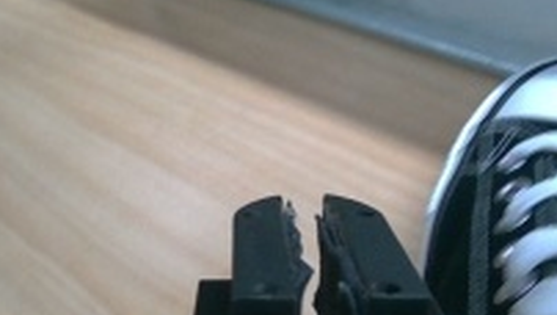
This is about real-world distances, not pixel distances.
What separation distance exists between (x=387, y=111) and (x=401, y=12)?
0.079 metres

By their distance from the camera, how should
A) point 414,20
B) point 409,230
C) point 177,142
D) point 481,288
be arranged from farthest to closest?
1. point 414,20
2. point 177,142
3. point 409,230
4. point 481,288

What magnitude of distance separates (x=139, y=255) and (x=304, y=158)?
0.280 feet

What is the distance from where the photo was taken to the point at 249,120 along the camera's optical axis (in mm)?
298

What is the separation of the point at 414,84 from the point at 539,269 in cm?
17.6

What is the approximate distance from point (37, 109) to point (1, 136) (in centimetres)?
2.5

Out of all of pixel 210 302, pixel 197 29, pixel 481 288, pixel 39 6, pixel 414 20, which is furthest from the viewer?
pixel 39 6

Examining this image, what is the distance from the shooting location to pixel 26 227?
0.881ft

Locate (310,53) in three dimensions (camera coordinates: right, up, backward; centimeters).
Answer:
(1.6, 5.4, -32.8)

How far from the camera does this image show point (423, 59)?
0.310 m

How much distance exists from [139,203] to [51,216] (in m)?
0.042

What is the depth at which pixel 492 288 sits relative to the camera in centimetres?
14.6

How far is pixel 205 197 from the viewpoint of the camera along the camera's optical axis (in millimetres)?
266

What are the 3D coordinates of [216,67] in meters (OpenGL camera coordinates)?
(-0.034, 0.048, -0.332)

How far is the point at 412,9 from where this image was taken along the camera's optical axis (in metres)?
0.339

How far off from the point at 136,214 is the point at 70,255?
0.111 ft

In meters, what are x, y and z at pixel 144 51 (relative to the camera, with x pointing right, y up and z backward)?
(-0.079, 0.061, -0.353)

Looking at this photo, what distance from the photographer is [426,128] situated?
10.86 inches

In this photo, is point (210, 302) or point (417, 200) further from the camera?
point (417, 200)

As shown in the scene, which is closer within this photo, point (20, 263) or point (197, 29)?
point (20, 263)

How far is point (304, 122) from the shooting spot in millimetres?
291

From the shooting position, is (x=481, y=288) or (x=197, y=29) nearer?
(x=481, y=288)

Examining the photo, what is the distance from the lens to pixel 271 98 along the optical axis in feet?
1.008
